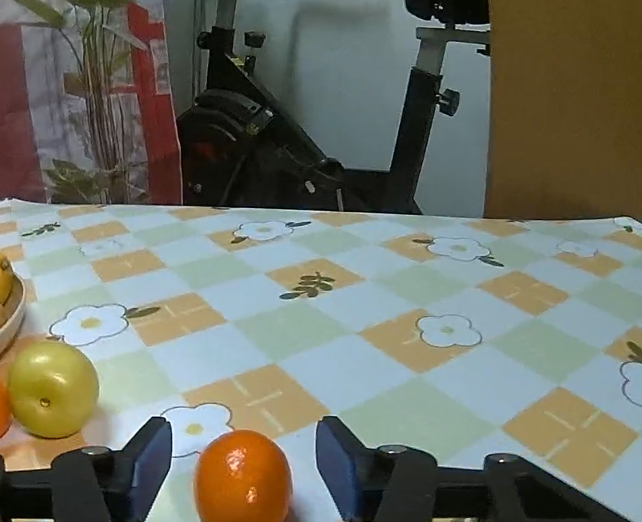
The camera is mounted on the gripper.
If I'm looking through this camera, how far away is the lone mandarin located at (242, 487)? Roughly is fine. around 15cm
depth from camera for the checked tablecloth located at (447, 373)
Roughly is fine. around 26cm
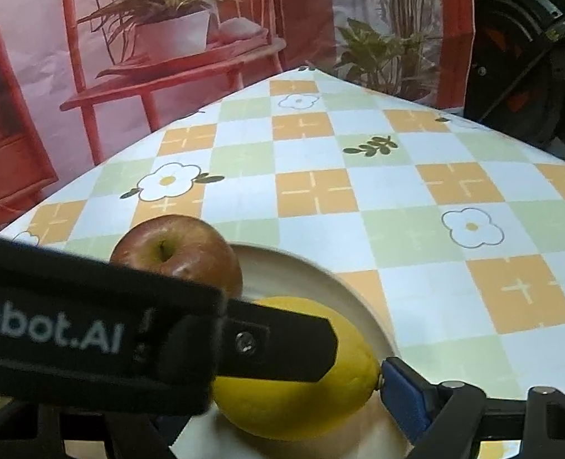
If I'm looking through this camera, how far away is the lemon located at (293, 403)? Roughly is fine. around 12cm
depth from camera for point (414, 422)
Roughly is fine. around 10cm
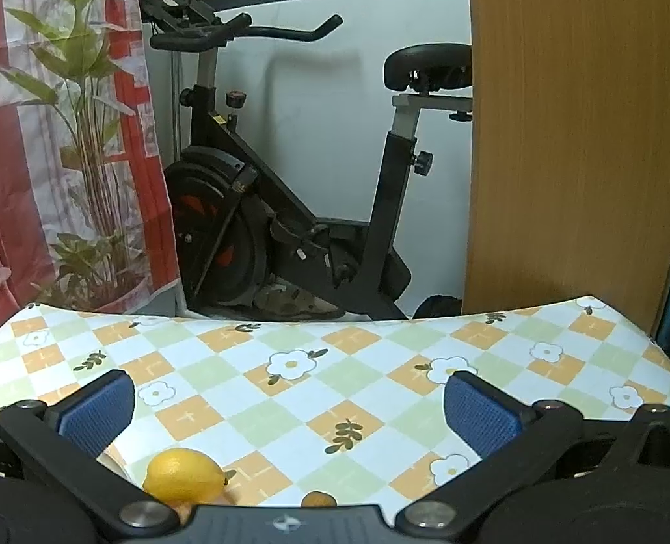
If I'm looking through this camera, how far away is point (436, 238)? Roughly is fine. around 135cm
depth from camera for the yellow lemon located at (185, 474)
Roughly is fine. around 34cm
